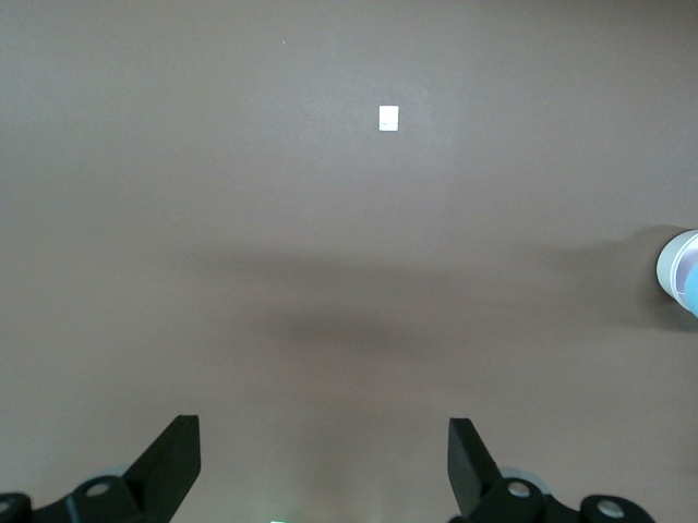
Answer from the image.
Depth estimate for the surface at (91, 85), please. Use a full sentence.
The surface at (91, 85) appears at a camera distance of 540 mm.
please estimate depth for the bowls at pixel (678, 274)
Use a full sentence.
From the lens, the bowls at pixel (678, 274) are about 535 mm away.
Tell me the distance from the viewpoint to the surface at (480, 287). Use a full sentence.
The camera sees the surface at (480, 287) at a depth of 592 mm.
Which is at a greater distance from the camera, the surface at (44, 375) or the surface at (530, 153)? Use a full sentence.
Given the surface at (44, 375) and the surface at (530, 153), the farther one from the lens is the surface at (44, 375).
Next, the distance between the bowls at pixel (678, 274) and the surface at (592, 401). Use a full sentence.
From the bowls at pixel (678, 274) to the surface at (592, 401) it is 222 mm.
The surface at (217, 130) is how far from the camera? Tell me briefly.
The scene depth at the surface at (217, 130) is 550 mm.
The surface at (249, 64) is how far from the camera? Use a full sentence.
The distance between the lens and the surface at (249, 64) is 531 mm.
